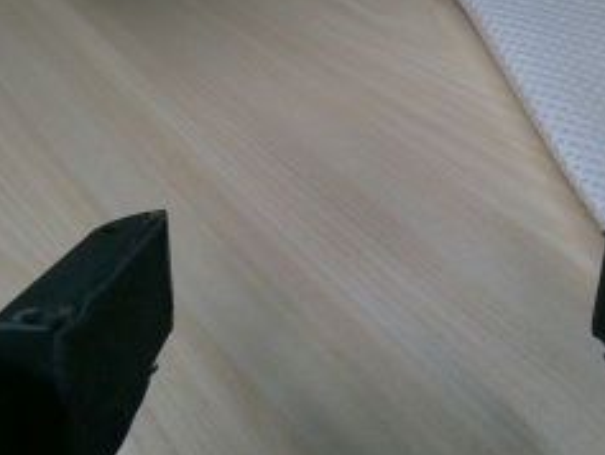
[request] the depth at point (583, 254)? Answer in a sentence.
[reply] The camera is separated from point (583, 254) by 14.2 cm.
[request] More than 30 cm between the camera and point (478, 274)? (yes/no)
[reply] no
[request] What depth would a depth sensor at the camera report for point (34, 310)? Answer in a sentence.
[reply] The estimated depth of point (34, 310) from the camera is 6.5 cm.
